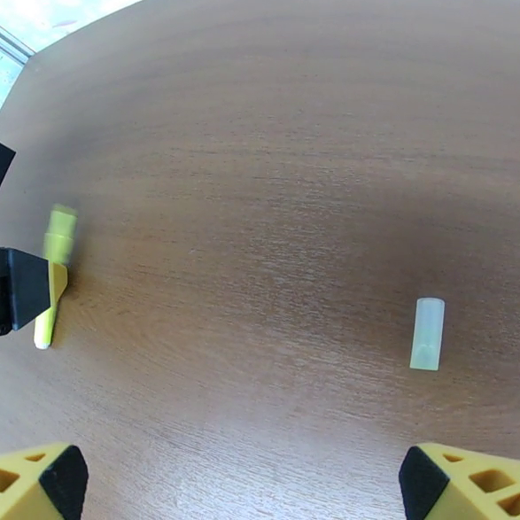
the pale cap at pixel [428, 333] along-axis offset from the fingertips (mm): 87
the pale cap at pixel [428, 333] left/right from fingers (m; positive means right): 0.088
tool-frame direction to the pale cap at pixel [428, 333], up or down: down
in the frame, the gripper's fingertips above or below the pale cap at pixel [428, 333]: below
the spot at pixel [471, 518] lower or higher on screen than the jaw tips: lower
